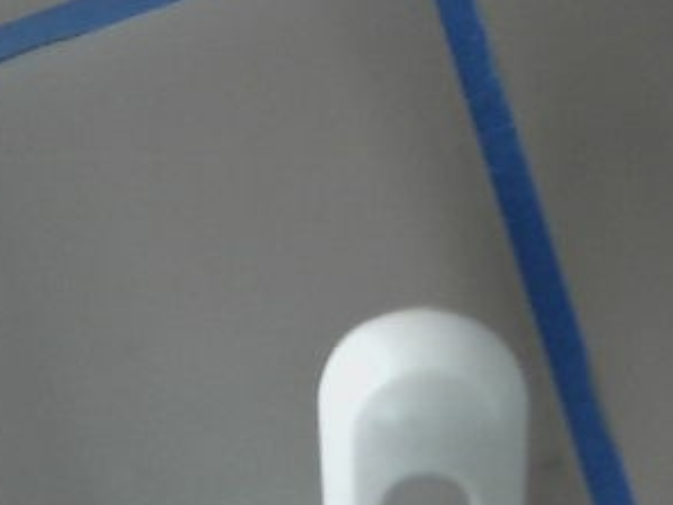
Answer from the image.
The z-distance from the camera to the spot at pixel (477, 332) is 5.5 inches.
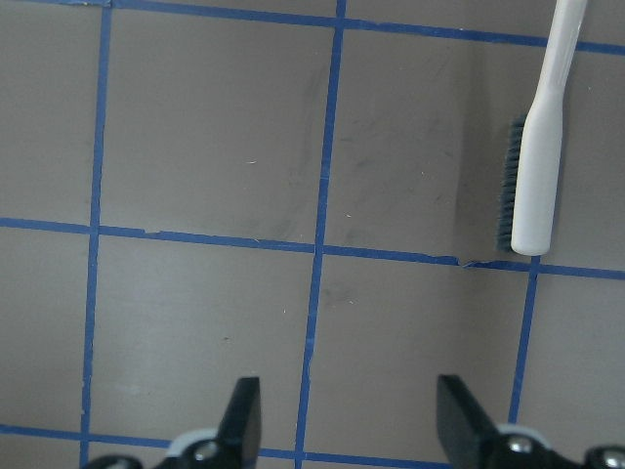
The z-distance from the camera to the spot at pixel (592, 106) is 18.9 inches.
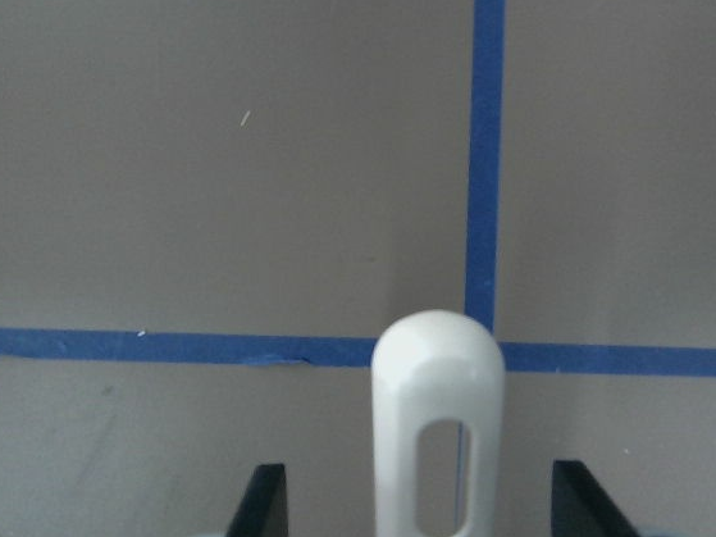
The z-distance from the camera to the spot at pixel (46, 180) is 7.5 inches.
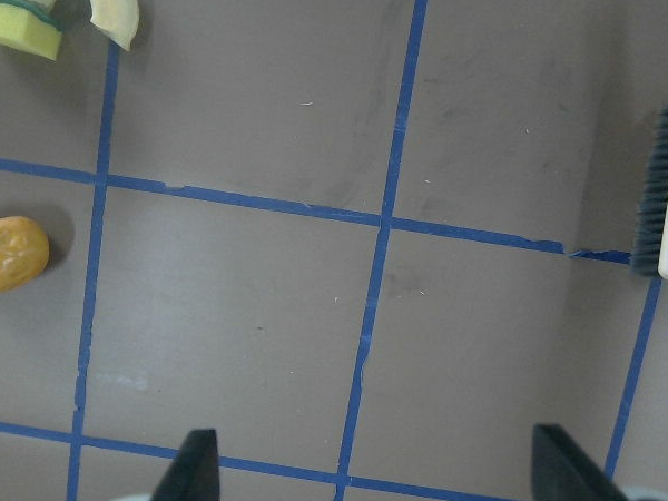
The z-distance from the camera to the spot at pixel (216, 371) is 18.2 inches.
